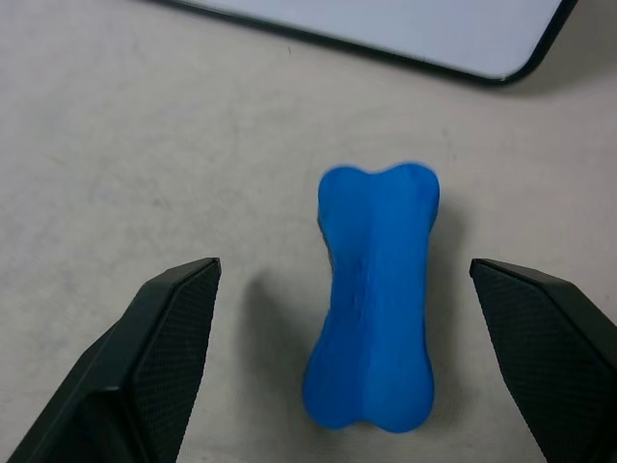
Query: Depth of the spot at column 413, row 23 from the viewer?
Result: 129mm
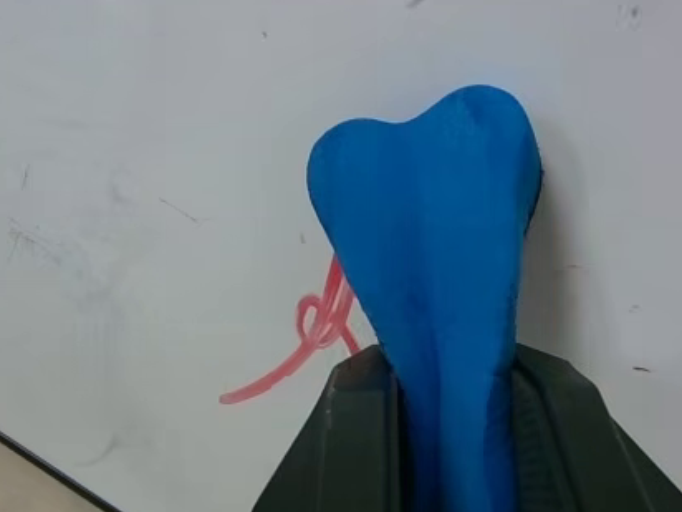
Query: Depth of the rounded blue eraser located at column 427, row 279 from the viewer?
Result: 88mm
